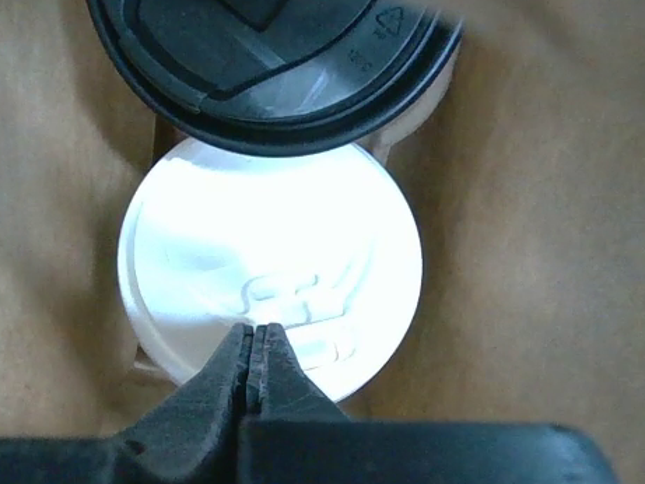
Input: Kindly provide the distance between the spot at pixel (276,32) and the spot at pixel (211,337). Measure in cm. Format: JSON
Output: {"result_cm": 8}
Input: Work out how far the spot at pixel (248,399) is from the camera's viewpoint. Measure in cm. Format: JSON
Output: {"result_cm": 10}
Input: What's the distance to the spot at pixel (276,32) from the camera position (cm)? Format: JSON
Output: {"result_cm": 15}
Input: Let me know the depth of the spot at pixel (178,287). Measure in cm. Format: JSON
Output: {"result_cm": 17}
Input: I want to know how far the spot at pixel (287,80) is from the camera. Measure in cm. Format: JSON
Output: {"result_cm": 15}
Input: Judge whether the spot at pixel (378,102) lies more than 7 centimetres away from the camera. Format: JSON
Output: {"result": true}
